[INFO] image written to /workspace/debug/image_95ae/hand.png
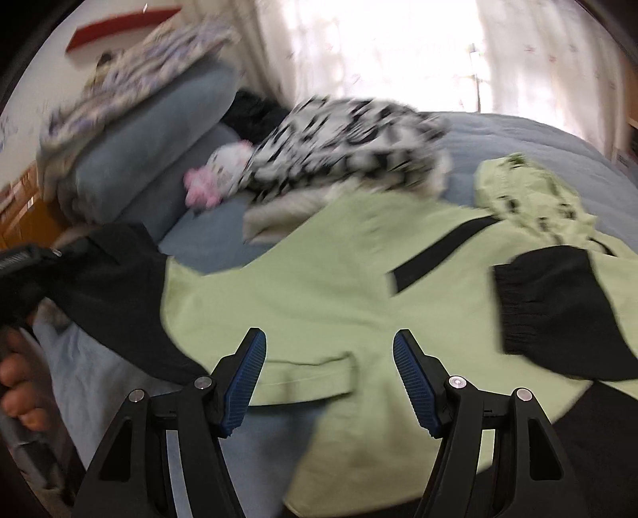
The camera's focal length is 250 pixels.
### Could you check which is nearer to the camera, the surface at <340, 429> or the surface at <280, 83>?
the surface at <340, 429>

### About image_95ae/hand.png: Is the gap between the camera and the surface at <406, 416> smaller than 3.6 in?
no

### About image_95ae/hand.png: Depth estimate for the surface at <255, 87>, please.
53.4 in

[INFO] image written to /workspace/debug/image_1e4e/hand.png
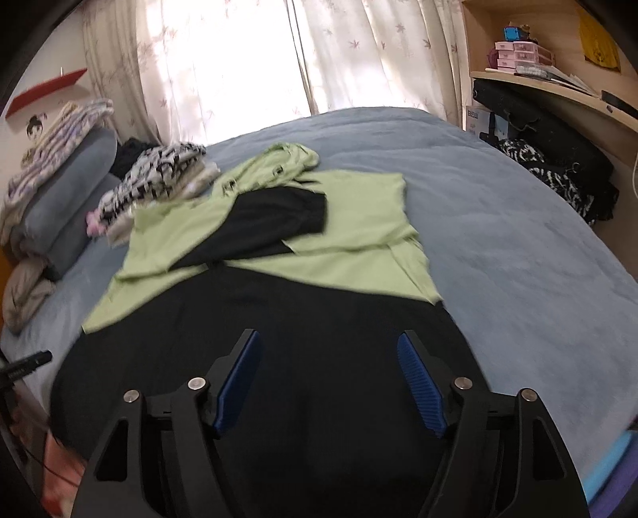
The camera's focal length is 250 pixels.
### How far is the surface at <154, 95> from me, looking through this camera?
49.8 in

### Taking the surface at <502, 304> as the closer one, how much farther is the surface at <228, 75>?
39.7 in

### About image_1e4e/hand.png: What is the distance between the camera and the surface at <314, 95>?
54.1 in

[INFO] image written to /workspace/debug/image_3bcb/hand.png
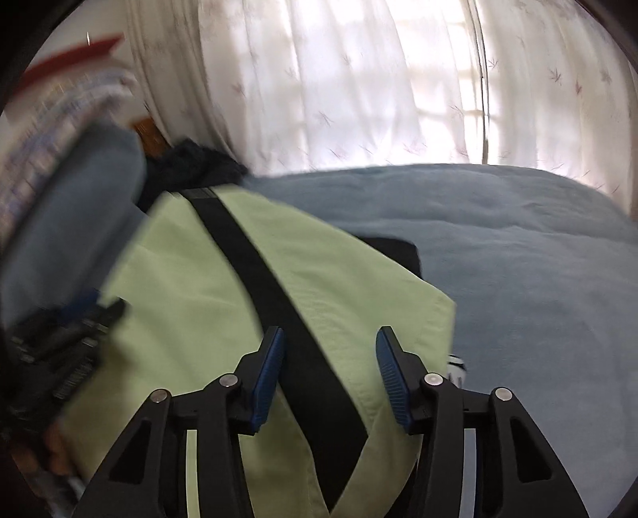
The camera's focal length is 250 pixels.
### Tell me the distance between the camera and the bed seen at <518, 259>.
8.4 in

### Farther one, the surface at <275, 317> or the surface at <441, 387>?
the surface at <275, 317>

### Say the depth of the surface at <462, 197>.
12.7 in

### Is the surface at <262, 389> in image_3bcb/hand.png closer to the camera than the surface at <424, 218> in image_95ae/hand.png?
yes

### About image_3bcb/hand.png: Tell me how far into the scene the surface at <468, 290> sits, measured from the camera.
8.0 in

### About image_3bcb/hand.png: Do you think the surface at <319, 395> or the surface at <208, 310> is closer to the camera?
the surface at <319, 395>

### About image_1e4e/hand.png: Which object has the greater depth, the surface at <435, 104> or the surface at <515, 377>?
the surface at <435, 104>

